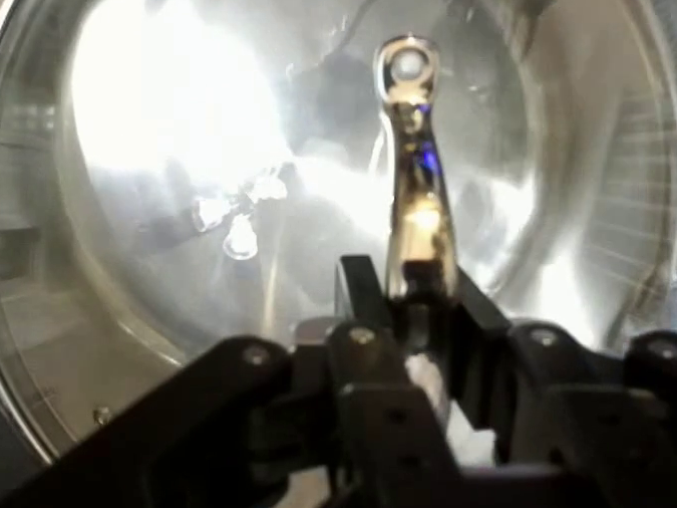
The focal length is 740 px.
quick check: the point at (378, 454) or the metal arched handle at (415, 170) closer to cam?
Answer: The point at (378, 454).
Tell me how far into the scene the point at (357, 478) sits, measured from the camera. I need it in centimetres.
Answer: 9.0 cm.
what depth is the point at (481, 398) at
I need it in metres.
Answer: 0.144 m.
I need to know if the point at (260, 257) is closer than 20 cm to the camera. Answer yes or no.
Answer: No.
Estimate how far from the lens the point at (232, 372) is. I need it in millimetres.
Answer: 115 mm.
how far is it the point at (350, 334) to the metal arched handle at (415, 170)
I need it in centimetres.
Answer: 5.0 cm.
